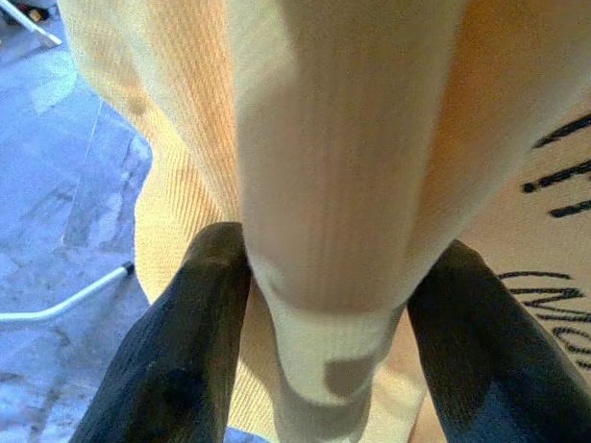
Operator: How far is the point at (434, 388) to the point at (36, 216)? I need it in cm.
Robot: 117.5 centimeters
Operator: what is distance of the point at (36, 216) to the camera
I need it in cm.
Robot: 101.9 centimeters
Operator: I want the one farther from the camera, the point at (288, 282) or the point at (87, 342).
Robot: the point at (87, 342)
